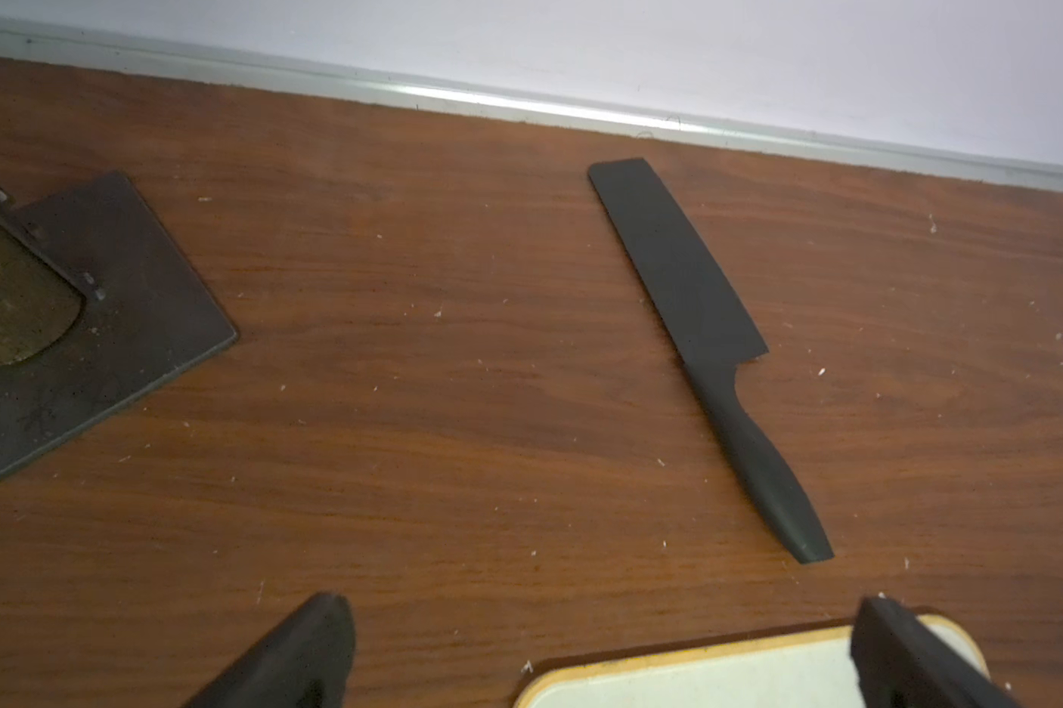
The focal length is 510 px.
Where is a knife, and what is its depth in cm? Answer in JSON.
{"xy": [717, 338], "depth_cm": 33.5}
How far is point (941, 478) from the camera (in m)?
0.32
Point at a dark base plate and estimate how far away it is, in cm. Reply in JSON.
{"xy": [12, 404], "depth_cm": 24.4}
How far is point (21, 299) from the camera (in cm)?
23.3
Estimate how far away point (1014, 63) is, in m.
0.40
